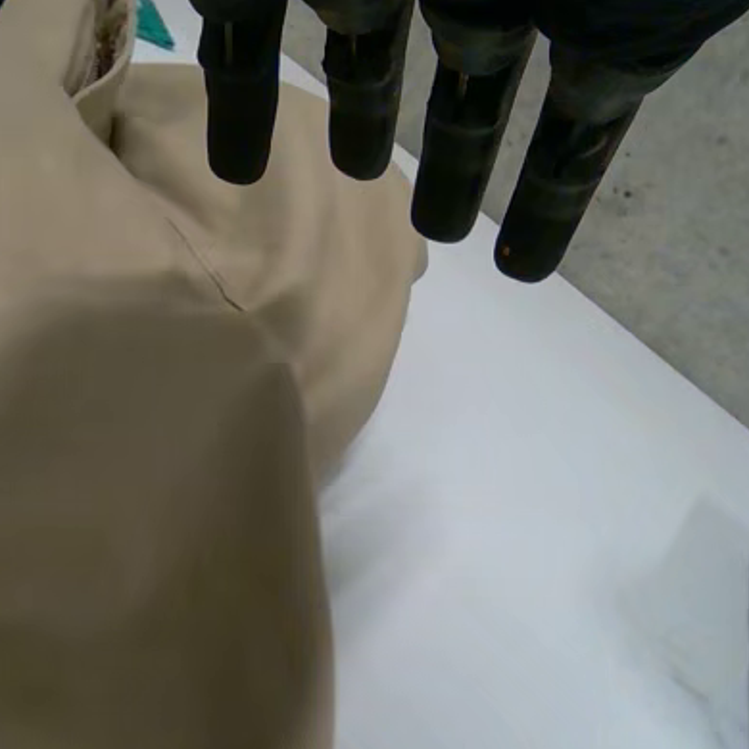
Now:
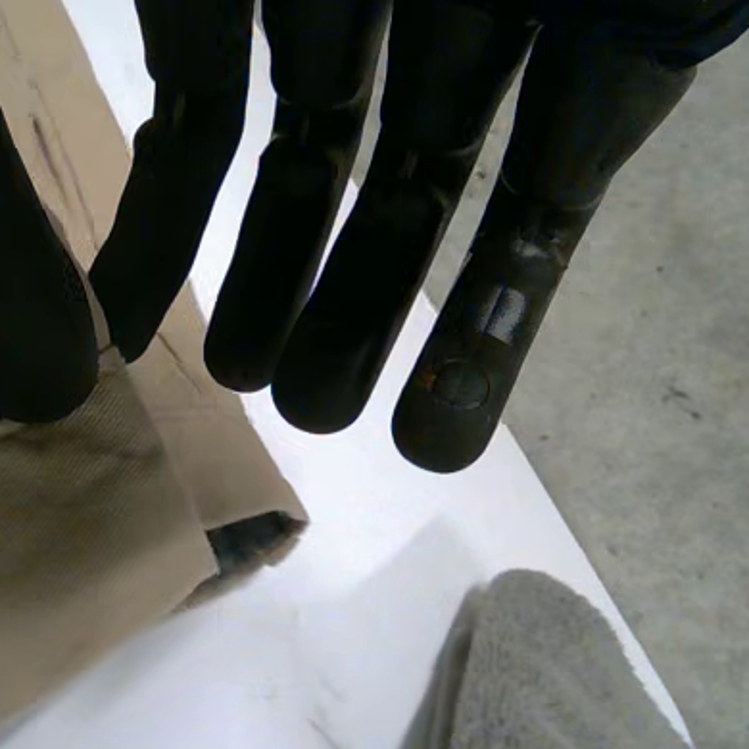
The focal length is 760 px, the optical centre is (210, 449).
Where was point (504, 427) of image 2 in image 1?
[720, 408]
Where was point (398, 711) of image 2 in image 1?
[736, 661]
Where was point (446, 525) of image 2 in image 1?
[708, 504]
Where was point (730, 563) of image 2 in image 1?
out of view
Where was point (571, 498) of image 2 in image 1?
out of view
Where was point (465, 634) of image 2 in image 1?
out of view
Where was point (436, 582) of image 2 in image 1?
[722, 554]
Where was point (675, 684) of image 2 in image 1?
out of view
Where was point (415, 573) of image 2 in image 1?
[701, 549]
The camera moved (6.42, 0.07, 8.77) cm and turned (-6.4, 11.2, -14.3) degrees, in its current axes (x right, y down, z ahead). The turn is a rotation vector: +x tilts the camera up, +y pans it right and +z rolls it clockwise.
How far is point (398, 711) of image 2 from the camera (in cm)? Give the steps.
Match in image 1: (736, 661)
Lens distortion: too large to triangulate
Depth ≈ 27.7 cm
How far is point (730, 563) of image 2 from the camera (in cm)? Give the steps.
Match in image 1: out of view, so can't triangulate
Depth ≈ 51.2 cm
